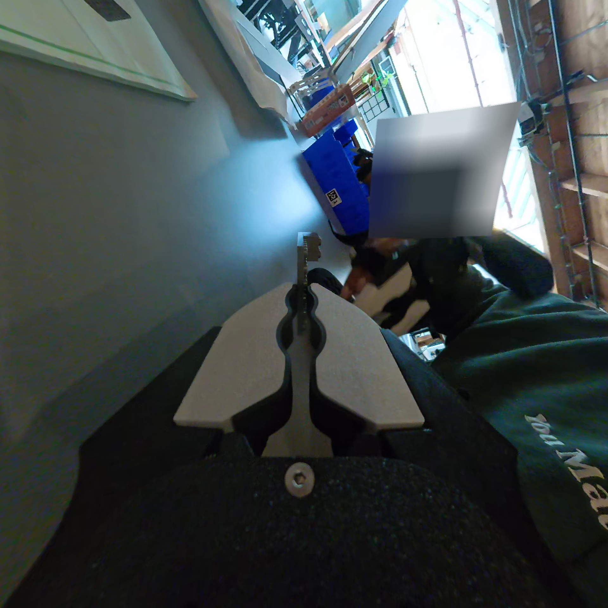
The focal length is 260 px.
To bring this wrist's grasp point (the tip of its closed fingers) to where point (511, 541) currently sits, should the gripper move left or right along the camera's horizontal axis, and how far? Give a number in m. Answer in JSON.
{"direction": "right", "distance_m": 0.038}

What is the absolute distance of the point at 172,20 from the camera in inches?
11.28

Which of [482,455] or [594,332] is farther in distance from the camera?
[594,332]

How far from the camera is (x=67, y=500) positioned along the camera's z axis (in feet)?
0.296

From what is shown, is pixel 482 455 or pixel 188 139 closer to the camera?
pixel 482 455

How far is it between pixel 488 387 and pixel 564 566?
0.142 metres

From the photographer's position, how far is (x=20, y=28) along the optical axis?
0.133 m

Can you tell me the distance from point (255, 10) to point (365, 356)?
4487mm

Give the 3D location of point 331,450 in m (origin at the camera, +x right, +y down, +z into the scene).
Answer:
(0.026, 0.138, 0.241)

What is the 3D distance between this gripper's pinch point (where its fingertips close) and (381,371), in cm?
7.7

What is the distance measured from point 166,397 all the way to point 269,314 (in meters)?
0.046

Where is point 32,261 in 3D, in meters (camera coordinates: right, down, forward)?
(-0.113, -0.018, 0.106)

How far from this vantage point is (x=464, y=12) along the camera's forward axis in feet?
13.488

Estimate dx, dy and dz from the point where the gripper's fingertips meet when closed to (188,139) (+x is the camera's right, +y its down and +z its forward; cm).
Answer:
(-10.3, -13.9, 8.6)

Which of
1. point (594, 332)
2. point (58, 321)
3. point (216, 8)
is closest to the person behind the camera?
point (58, 321)

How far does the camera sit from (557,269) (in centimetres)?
482.6

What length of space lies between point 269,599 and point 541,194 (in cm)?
616.3

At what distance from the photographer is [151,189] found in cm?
17.3

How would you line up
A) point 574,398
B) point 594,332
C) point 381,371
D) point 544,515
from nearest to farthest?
point 381,371
point 544,515
point 574,398
point 594,332

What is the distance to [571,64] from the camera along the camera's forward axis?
10.966 feet

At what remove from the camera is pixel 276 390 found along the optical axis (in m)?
0.071

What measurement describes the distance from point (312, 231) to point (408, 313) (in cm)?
22.7

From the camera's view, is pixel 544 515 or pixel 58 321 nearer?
pixel 58 321

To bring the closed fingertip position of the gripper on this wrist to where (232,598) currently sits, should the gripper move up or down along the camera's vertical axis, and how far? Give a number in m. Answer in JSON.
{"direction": "down", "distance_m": 0.051}

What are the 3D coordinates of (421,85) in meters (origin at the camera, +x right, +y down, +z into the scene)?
(2.250, -4.210, 4.904)

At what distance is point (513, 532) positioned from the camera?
0.152 ft

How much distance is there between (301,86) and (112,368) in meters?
1.147
